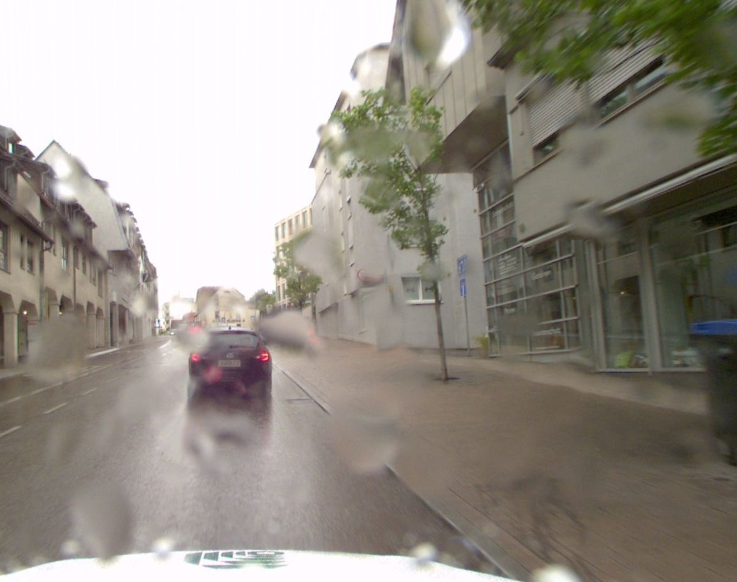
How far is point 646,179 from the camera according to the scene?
10.3 m

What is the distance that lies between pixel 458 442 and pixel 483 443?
0.90 ft

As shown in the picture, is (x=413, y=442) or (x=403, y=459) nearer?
(x=403, y=459)

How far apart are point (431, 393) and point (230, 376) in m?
3.79

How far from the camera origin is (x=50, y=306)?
29629mm

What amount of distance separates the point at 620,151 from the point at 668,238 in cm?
408

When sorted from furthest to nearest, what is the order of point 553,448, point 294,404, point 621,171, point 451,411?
point 294,404, point 621,171, point 451,411, point 553,448

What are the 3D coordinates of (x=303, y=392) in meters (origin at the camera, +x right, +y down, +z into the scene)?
(-1.43, 2.11, 13.02)

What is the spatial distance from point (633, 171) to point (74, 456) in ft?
29.7

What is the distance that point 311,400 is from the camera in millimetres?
12117

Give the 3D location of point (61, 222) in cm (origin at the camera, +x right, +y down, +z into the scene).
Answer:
(-1654, -373, 3084)

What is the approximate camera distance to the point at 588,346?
15.3 m

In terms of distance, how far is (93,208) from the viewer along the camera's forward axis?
44675mm

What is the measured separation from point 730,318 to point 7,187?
2586cm

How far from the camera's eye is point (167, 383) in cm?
1515

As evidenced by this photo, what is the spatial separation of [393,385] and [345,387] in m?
1.01

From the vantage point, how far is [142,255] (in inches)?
2295

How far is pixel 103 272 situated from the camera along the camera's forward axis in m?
43.6

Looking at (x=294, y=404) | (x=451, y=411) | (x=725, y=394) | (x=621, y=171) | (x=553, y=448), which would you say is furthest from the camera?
(x=294, y=404)

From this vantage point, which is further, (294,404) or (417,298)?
(417,298)

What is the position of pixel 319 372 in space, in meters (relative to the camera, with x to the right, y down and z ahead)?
(-1.57, 2.41, 18.66)

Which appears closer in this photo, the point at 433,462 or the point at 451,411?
the point at 433,462

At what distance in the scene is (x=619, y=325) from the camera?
13.8m
